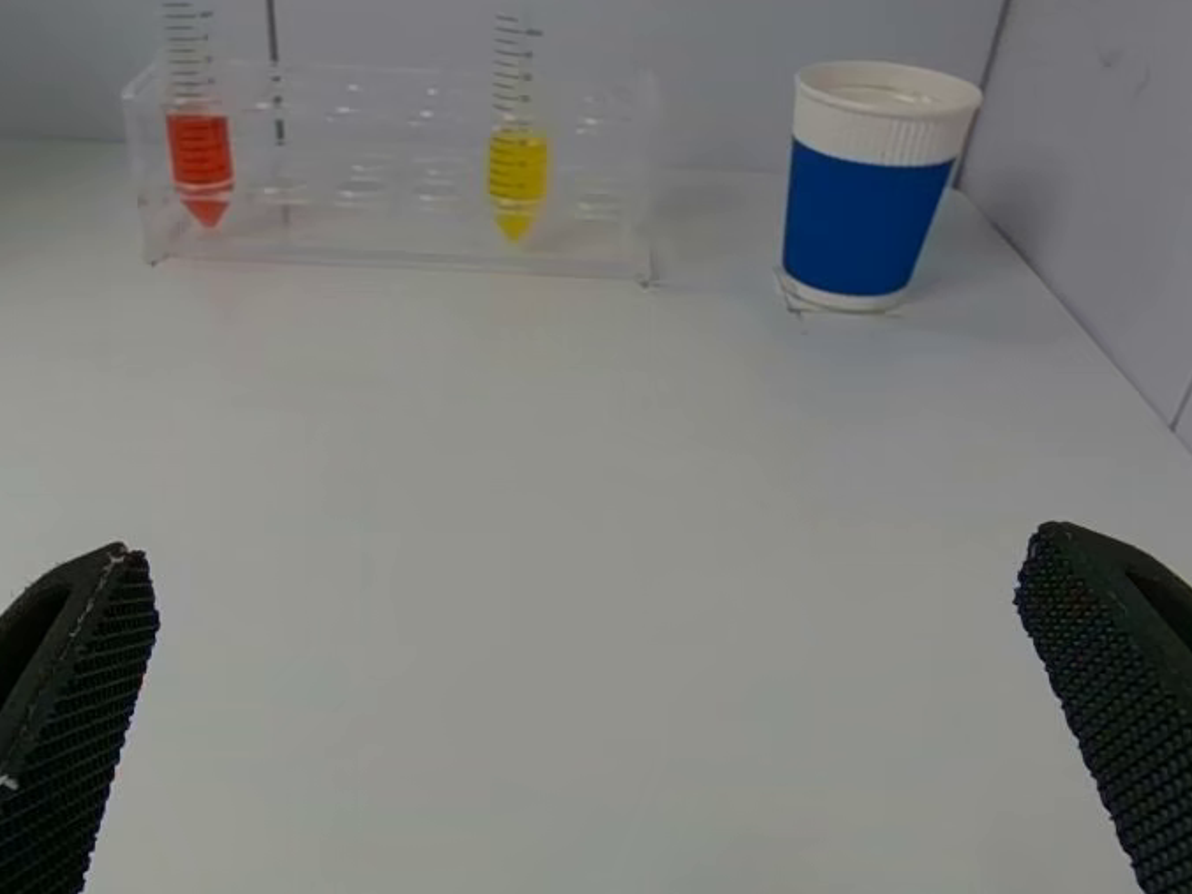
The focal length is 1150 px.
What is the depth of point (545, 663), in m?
0.32
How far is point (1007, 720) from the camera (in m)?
0.31
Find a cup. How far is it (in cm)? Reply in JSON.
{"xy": [886, 115], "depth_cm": 45.5}
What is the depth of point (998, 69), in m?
0.62
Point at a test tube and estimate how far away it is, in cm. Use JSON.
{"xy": [196, 120], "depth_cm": 51.2}
